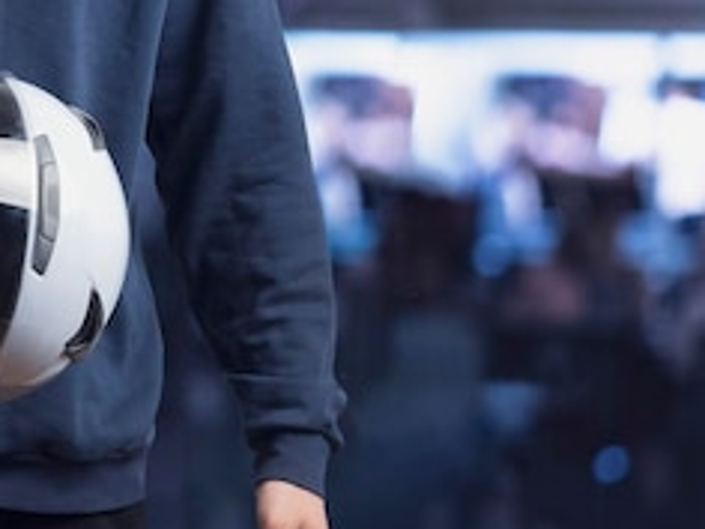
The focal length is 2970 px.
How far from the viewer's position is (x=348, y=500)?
730cm

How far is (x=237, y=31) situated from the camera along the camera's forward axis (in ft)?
6.56

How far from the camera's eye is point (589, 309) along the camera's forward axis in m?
10.9

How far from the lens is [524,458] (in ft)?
28.5

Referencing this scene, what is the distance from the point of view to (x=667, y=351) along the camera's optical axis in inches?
408

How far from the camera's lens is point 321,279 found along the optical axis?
2.05 meters

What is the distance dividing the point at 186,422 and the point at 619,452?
1908 millimetres

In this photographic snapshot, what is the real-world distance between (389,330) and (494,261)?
623 cm

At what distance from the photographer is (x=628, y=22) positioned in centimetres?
1107

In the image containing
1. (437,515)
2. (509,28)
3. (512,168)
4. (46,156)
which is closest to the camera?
(46,156)

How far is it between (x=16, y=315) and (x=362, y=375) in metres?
5.52

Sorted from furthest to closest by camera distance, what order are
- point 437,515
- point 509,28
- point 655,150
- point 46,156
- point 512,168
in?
point 512,168
point 655,150
point 509,28
point 437,515
point 46,156

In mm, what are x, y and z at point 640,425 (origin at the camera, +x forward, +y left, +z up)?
(9484, -911, -509)

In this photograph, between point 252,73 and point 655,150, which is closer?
point 252,73

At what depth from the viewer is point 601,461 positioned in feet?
30.5

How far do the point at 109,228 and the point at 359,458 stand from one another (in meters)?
5.38

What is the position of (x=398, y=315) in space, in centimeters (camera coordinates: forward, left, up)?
(812, -13, -14)

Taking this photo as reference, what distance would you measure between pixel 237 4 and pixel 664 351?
836 centimetres

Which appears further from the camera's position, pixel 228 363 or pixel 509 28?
pixel 509 28

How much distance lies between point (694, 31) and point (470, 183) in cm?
896

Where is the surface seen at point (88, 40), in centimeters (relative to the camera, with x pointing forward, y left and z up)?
(194, 17, 15)

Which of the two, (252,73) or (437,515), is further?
(437,515)

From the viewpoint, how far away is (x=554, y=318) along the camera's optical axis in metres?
10.4
